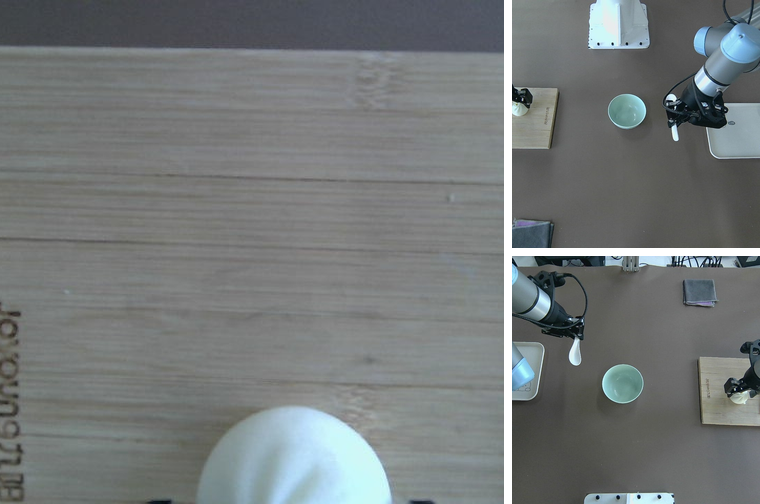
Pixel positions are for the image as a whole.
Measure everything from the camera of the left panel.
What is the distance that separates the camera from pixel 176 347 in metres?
0.162

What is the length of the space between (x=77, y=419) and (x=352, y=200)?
118mm

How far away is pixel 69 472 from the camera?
166 millimetres

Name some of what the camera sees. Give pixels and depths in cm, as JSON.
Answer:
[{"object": "bun", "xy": [297, 457], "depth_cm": 14.2}]

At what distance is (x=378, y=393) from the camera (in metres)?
0.162

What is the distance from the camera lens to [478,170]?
157mm

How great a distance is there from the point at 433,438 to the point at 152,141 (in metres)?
0.136

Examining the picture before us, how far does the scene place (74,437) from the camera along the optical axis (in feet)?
0.541

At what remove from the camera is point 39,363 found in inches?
6.43

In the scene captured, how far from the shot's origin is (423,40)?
6.67 inches

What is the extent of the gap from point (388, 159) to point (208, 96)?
0.062m

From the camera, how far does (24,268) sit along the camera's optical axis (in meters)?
0.161

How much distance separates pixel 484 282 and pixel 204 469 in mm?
108

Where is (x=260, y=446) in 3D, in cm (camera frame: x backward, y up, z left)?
(-14.7, -5.9, -0.2)

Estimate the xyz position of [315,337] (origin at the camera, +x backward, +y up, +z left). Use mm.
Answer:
(-161, -28, -21)
